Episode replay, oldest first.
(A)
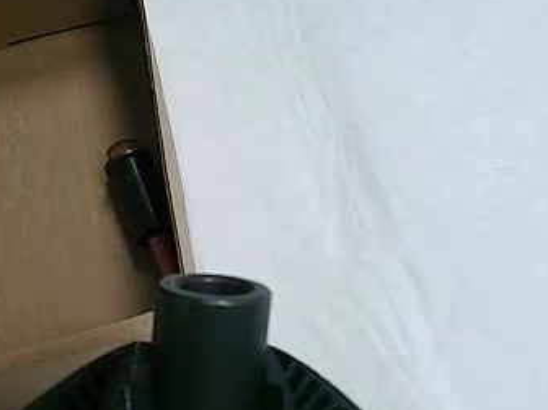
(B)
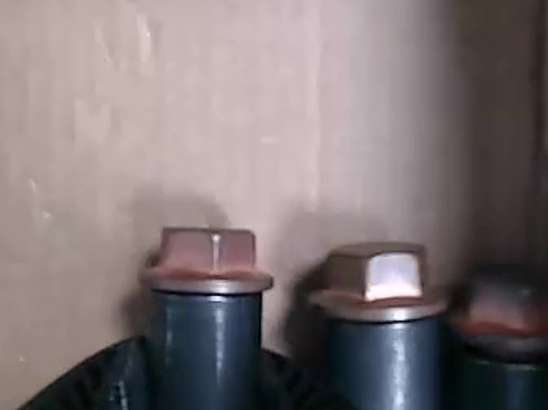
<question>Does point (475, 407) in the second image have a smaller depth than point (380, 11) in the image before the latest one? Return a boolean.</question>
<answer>True</answer>
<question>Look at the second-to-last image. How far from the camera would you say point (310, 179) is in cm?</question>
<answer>About 30 centimetres</answer>
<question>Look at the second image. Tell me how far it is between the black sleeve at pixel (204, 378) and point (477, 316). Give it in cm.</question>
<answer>About 5 centimetres</answer>
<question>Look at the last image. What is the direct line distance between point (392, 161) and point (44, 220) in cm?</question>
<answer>About 6 centimetres</answer>
